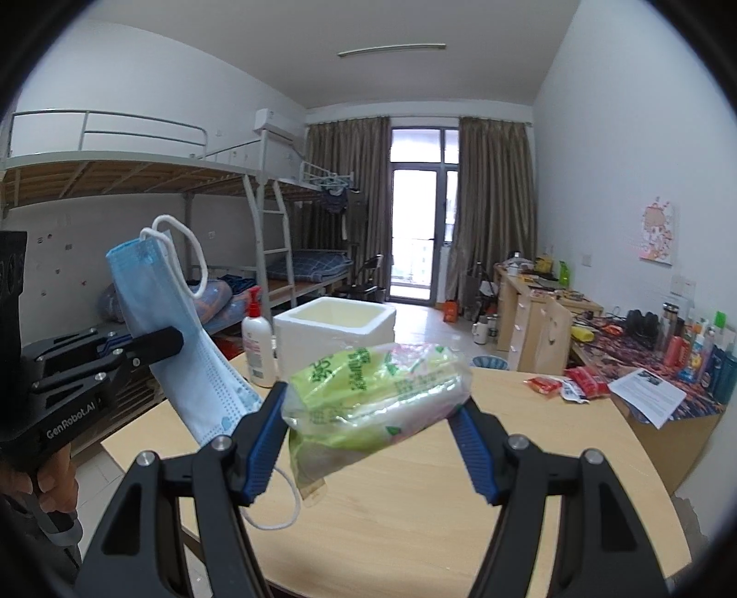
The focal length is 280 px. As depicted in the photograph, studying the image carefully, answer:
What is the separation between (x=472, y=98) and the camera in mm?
2834

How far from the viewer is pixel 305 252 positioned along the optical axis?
371.2cm

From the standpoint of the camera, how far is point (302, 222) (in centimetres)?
398.1

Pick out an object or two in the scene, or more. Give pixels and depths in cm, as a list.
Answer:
- white foam box (334, 331): 40.6 cm
- lotion bottle (259, 343): 49.4 cm
- green tissue pack (376, 396): 10.0 cm

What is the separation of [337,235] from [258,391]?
3.568 m

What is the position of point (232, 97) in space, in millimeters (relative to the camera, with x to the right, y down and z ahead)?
(-1530, -2432, 2199)

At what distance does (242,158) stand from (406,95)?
2383 millimetres

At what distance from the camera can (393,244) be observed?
386.9cm

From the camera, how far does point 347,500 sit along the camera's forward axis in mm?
284

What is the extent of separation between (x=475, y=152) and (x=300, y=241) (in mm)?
2776

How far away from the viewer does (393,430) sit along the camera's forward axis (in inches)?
3.70

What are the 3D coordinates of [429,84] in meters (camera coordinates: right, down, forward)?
(0.779, -2.927, 2.657)

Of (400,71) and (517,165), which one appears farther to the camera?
(517,165)

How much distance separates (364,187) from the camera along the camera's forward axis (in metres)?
3.592

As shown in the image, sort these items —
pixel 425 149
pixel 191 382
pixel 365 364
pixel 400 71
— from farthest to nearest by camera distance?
pixel 425 149 → pixel 400 71 → pixel 191 382 → pixel 365 364

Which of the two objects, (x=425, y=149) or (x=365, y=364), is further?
(x=425, y=149)

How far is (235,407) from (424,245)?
384.4cm

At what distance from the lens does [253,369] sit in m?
0.512
